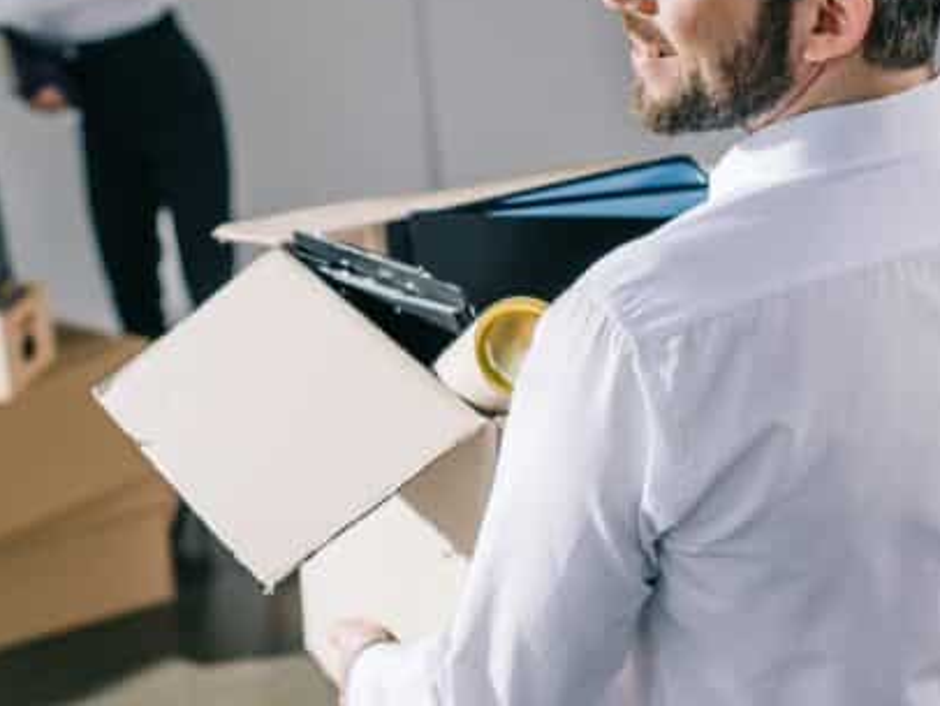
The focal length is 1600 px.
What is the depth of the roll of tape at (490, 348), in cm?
119.1
